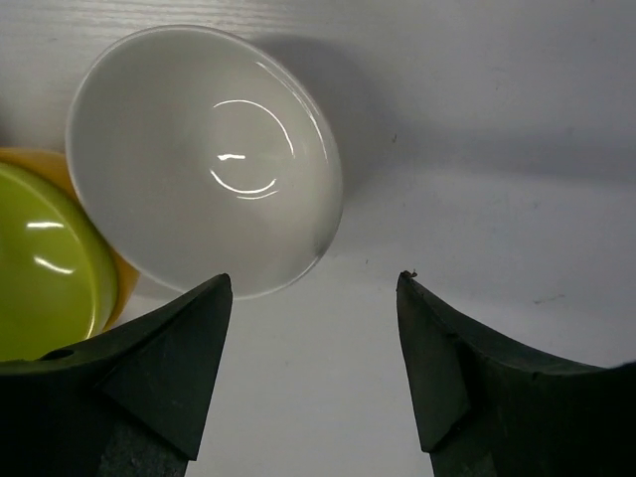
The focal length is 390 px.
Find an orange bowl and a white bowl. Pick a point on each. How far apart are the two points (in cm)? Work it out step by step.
Orange bowl: at (47, 164), depth ≈ 16.8 cm
White bowl: at (204, 161), depth ≈ 21.3 cm
Gap in the image plane ≈ 5.5 cm
Depth gap = 21.3 - 16.8 = 4.5 cm
Total distance = √(gap in the image plane² + depth gap²) = √(5.5² + 4.5²) = 7.1 cm
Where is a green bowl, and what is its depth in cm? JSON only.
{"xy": [58, 275], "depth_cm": 21.1}
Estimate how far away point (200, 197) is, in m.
0.210
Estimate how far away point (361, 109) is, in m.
0.193
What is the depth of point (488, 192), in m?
0.205
